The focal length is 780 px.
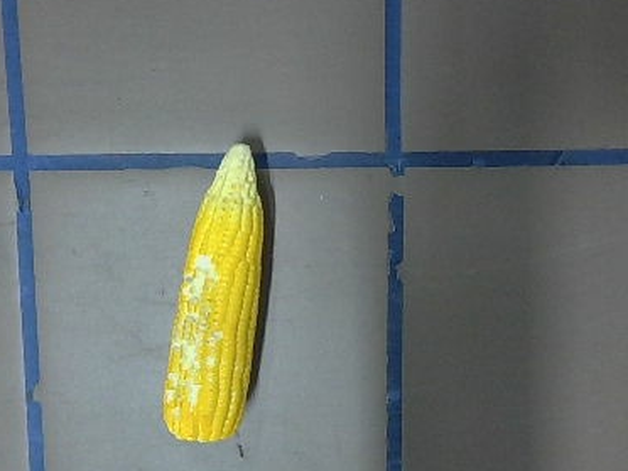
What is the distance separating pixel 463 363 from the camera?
51.4cm

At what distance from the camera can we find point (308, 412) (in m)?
0.522

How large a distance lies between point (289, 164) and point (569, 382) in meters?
0.231

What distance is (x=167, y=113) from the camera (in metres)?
0.493

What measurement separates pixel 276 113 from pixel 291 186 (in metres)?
0.047

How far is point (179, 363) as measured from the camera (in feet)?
1.554

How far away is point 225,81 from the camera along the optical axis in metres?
0.489

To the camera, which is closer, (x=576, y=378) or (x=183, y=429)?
(x=183, y=429)

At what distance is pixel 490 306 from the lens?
1.666 feet

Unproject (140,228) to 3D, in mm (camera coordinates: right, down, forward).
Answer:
(-112, -4, 505)

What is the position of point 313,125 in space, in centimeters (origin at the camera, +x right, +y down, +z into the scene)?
(-0.1, -6.9, 49.2)

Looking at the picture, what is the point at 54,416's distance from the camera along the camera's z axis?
0.526 metres

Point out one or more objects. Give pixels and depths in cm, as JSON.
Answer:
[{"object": "corn", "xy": [216, 319], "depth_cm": 46.6}]

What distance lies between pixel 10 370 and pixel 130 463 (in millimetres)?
101

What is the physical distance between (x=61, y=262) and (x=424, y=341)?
242mm

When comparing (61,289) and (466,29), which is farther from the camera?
(61,289)

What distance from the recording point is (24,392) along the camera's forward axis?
1.717 ft
